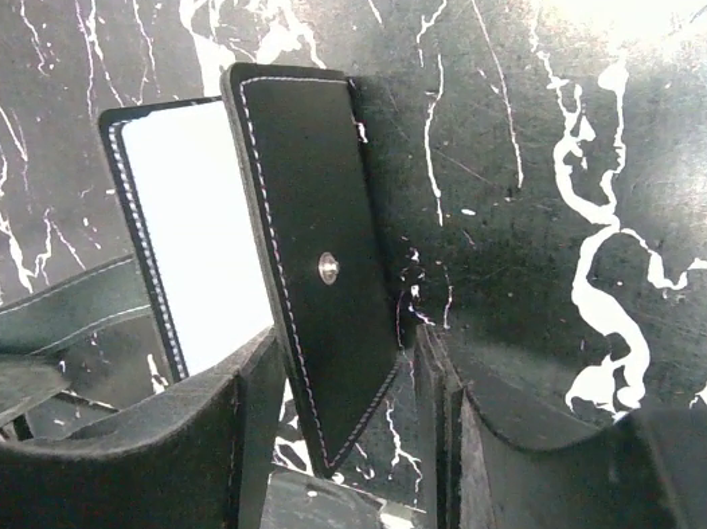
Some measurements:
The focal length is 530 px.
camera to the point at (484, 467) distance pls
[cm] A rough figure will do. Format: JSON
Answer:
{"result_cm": 8}
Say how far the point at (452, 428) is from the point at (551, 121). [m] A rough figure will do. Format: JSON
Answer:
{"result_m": 0.10}
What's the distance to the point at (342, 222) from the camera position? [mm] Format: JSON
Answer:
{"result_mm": 161}
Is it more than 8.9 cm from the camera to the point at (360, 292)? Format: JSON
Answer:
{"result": true}
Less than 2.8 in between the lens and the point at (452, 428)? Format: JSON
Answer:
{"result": false}
